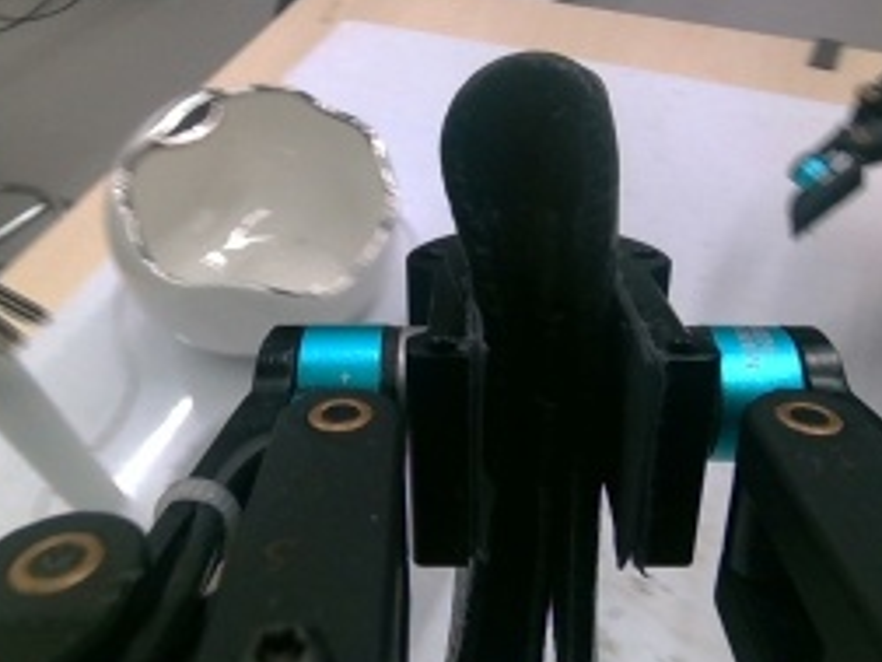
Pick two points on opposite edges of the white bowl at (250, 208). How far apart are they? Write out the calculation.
Physical size ≈ 12.9 cm
Edge pixels: (250, 89), (250, 352)
Size in pixels = 352 - 89 = 263 px
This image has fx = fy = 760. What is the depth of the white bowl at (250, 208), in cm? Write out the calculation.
Depth = focal length · physical size / size in pixels = 760 · 12.9 / 263 = 37.3 cm
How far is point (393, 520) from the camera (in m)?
0.063
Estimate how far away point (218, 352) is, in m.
0.353
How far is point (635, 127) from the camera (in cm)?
52.2
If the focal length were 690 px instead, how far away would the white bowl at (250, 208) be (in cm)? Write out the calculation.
Depth = focal length · physical size / size in pixels = 690 · 12.9 / 263 = 33.8 cm
